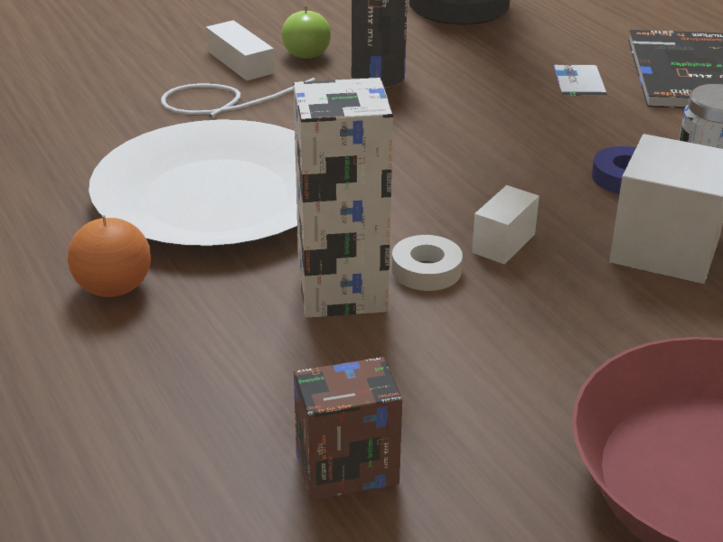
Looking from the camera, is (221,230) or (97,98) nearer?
(221,230)

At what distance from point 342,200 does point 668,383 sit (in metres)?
0.30

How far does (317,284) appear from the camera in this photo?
1.03 m

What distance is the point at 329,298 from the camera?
3.419 ft

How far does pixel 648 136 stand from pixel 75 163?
60.2cm

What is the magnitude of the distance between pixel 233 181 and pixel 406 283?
25.4cm

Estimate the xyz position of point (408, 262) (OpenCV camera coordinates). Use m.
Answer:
(0.043, -0.008, 1.092)

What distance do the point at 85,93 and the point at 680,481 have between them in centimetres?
86.6

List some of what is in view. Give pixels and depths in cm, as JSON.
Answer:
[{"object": "box", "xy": [347, 427], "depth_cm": 83.6}]

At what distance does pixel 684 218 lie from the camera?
1071 mm

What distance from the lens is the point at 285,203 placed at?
1204 mm

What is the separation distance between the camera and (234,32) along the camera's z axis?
1.49 meters

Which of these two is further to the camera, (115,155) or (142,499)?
(115,155)

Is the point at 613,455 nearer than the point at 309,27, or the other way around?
the point at 613,455

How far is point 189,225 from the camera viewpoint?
3.836 feet

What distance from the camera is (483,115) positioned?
137.9 cm

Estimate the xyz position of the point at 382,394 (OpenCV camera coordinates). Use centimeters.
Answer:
(1.5, 8.8, 83.8)

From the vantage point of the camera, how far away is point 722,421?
3.074 ft
